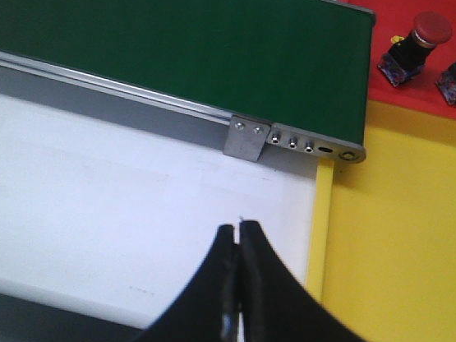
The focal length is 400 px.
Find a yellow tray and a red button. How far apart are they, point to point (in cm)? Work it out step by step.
Yellow tray: at (404, 266), depth: about 35.4 cm
Red button: at (431, 25), depth: about 38.7 cm
Difference across the image: about 22.2 cm
Depth difference = 38.7 - 35.4 = 3.3 cm
Distance = sqrt(difference across the image^2 + depth difference^2) = sqrt(22.2^2 + 3.3^2) = 22.4 cm
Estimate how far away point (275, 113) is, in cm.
32.9
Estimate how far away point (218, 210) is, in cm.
35.7
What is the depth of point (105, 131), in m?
0.378
